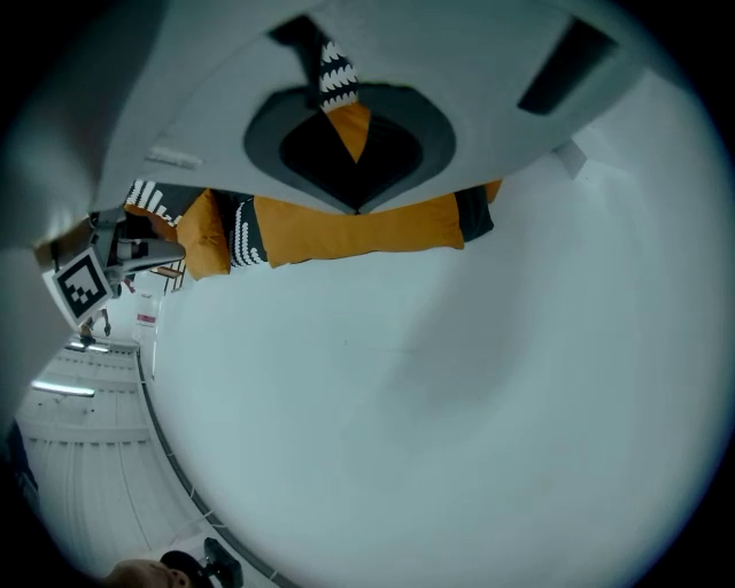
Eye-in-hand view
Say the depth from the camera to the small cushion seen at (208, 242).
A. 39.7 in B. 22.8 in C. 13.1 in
B
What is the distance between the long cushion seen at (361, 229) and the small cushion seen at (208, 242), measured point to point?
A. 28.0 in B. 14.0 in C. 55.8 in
A
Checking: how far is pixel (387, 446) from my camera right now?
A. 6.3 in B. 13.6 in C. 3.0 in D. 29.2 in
B
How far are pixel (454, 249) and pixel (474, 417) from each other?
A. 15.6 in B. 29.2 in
A
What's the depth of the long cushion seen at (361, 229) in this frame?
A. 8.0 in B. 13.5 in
B
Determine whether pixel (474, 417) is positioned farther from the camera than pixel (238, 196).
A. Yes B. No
B
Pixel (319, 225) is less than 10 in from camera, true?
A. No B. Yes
A
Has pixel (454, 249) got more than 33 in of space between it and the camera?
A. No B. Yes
A
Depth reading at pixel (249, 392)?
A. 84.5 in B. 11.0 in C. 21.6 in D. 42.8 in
C
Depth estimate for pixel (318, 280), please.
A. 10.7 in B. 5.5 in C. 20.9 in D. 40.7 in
C
